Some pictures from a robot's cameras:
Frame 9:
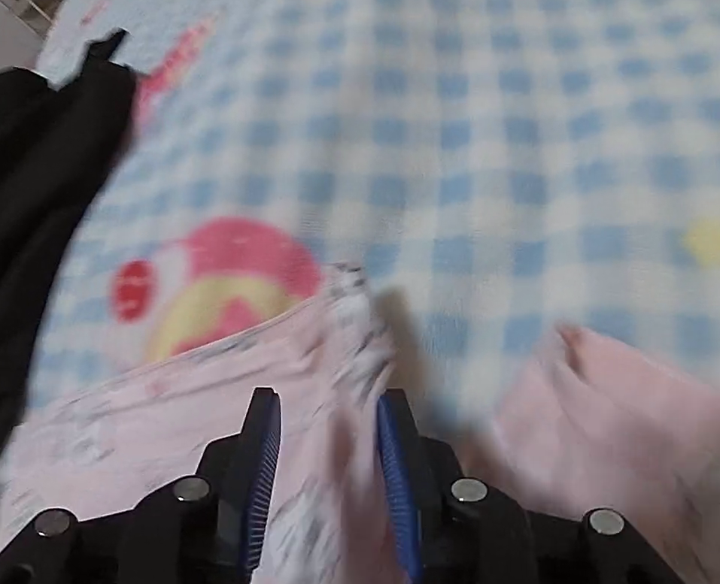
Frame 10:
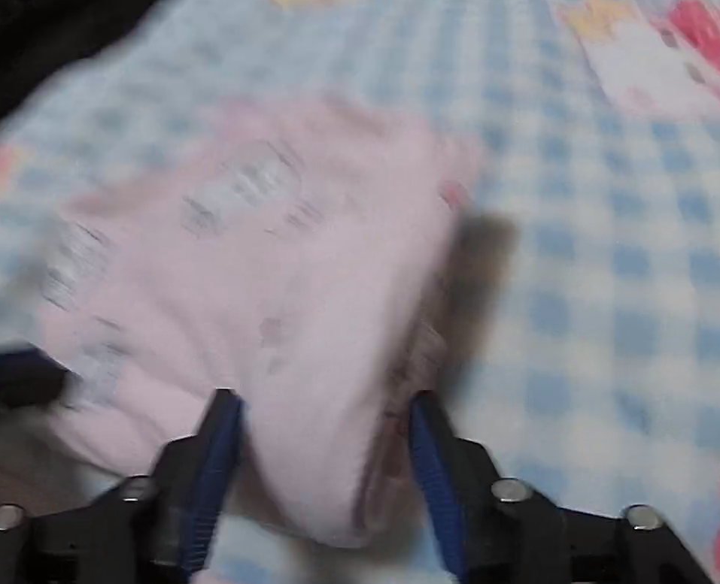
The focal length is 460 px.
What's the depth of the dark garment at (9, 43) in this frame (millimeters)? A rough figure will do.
342 mm
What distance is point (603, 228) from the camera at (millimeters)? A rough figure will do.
155 mm
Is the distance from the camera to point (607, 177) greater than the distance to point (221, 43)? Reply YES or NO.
NO
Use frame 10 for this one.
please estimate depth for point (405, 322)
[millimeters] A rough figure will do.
114 mm
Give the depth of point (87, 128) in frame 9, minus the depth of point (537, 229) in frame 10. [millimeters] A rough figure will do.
189 mm
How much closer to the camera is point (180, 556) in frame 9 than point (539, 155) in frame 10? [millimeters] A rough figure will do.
116 mm
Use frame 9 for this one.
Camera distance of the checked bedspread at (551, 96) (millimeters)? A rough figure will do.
170 mm
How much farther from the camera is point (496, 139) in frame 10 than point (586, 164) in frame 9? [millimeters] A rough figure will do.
34 mm
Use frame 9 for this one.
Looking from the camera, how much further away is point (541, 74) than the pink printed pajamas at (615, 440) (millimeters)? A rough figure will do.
74 mm
